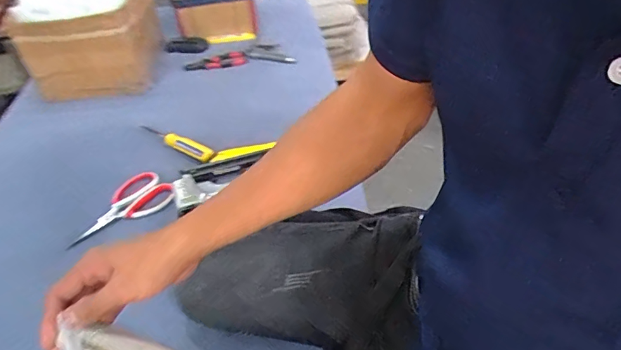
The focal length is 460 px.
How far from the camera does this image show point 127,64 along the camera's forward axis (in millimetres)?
1002

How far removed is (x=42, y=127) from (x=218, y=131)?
36.1 centimetres

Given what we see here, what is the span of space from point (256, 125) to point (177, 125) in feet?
0.632

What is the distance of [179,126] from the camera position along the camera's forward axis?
40.74 inches

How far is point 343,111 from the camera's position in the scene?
0.413m

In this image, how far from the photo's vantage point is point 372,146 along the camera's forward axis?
41.7 cm

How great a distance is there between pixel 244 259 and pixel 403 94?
0.265 metres

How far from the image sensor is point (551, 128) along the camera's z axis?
0.734 ft

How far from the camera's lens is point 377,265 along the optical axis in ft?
1.652

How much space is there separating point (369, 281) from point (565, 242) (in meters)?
0.279

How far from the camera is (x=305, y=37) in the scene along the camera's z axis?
121.3cm

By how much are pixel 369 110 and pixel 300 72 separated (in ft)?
2.672

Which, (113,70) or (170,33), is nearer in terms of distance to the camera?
(113,70)

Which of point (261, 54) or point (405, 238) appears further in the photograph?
point (261, 54)

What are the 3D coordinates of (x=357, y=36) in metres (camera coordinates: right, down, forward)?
(0.243, -0.713, 2.375)

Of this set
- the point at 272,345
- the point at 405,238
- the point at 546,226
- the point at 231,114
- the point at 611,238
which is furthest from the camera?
the point at 231,114

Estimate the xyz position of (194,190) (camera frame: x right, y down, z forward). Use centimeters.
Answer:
(-19.8, 2.7, 79.1)

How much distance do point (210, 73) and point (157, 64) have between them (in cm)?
14.4

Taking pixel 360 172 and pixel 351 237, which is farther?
pixel 351 237

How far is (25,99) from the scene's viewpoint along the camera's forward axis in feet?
3.295

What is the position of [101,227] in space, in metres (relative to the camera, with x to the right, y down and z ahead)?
(-0.341, 0.085, 0.753)

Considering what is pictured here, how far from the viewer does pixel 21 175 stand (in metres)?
0.945

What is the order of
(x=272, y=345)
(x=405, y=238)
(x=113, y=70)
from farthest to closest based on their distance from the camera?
1. (x=113, y=70)
2. (x=272, y=345)
3. (x=405, y=238)
